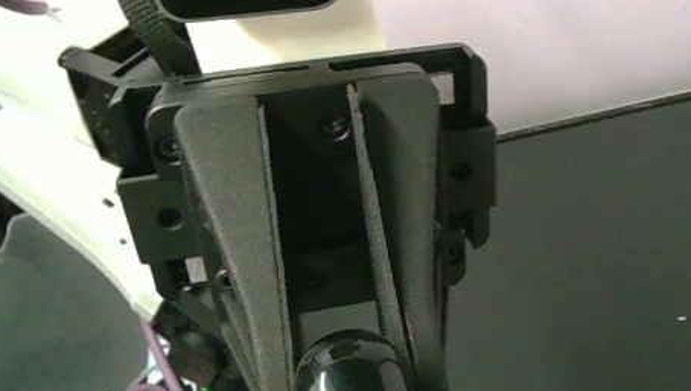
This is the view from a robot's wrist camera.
Need depth of the spot at pixel (370,85) from the camera. Use a full sentence.
From the viewpoint of this photo, the spot at pixel (370,85) is 5.9 inches away.
Depth of the spot at pixel (98,78) from the viewer? Answer in a sentence.
The distance from the camera to the spot at pixel (98,78) comes out to 11.3 inches.
Depth of the spot at pixel (510,300) from the viewer? Use a full sentence.
The range from the camera to the spot at pixel (510,300) is 22.1 inches.
How big is the depth gap between the spot at pixel (612,343) and the spot at pixel (288,101)? Use a full sentence.
The range offset of the spot at pixel (612,343) beyond the spot at pixel (288,101) is 14.3 inches.
From this vantage point, how far off is the spot at pixel (55,213)? Use a full sentence.
The z-distance from the camera to the spot at pixel (55,213) is 16.8 inches.
